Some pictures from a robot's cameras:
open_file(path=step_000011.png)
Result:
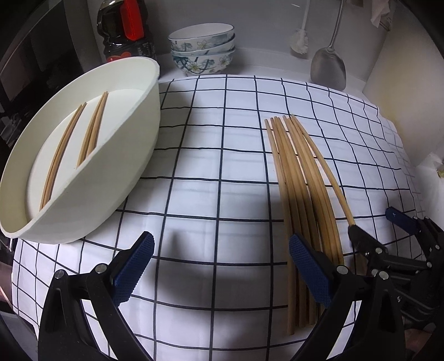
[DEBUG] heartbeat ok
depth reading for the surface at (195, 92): 23 cm
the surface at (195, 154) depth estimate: 18 cm
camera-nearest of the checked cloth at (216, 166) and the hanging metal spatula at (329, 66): the checked cloth
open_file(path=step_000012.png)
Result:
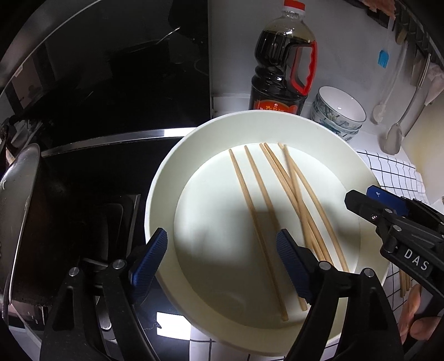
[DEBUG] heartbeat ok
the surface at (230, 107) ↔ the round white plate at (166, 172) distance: 24 cm
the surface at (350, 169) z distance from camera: 21 cm
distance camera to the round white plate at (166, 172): 17 cm
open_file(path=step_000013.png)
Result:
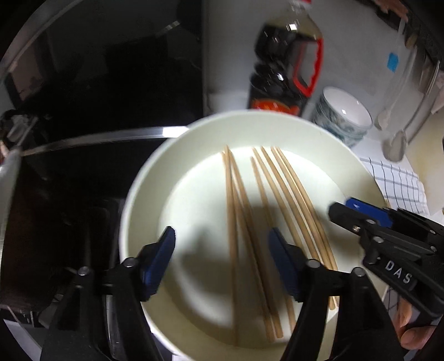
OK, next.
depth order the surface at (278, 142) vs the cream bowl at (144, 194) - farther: the surface at (278, 142)
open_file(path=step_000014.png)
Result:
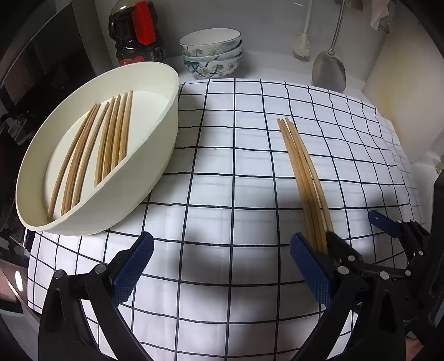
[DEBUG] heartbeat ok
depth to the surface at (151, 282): 14 cm
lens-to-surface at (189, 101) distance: 25 cm
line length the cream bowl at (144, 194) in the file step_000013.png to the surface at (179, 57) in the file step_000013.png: 18 cm
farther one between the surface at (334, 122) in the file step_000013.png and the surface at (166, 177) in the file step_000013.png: the surface at (334, 122) in the file step_000013.png
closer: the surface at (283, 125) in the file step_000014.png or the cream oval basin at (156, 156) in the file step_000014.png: the cream oval basin at (156, 156) in the file step_000014.png
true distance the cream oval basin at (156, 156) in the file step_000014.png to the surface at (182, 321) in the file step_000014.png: 16 cm
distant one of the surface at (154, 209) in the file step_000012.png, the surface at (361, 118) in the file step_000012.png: the surface at (361, 118) in the file step_000012.png
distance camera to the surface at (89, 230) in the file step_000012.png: 16 cm
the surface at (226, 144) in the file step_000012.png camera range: 24 cm
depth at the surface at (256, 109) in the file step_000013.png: 24 cm
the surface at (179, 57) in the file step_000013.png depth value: 18 cm
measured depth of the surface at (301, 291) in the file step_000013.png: 6 cm
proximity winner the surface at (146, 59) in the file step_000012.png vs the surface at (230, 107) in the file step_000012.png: the surface at (146, 59) in the file step_000012.png
